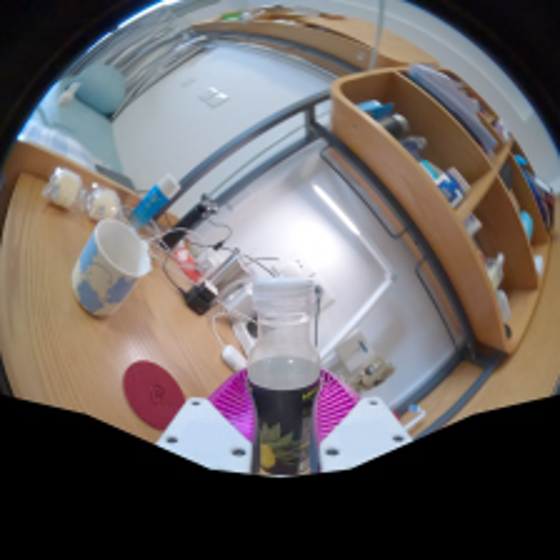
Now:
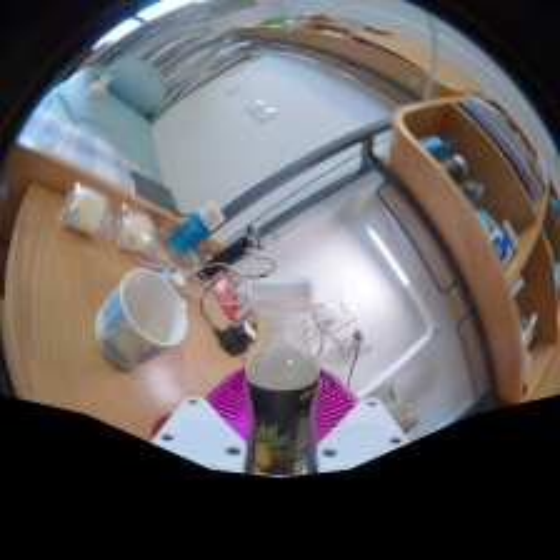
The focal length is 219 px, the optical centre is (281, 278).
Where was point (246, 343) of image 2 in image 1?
[209, 301]
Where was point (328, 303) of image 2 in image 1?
[285, 261]
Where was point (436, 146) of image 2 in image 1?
[374, 108]
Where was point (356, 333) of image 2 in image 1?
[316, 288]
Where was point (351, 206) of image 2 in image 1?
[299, 171]
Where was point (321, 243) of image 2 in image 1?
[273, 207]
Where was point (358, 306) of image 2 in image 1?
[315, 261]
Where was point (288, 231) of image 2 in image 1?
[242, 200]
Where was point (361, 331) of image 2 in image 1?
[321, 285]
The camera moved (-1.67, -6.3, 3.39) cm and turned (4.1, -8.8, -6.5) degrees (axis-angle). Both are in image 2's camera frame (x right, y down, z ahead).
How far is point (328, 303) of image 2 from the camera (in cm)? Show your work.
Match in image 1: (285, 261)
Lens distortion: small
Corrected for the turn = (285, 261) rotated by (-4.1, 8.8, 6.5) degrees = (320, 279)
Disparity in y = 279 - 303 = -24 px
Pixels from centre = 279 - 278 = 1 px
Depth = (focal length * move down - pixels from centre * move ahead) / disparity = (219 * (-6.3) - 1 * 3.39) / (-24) = (-1379.7 - 3.39) / (-24) = -1383.09 / (-24) = 57.6 cm
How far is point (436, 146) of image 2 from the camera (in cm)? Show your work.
Match in image 1: (374, 108)
Lens distortion: too large to triangulate
Depth by eye ≈ 31.6 cm
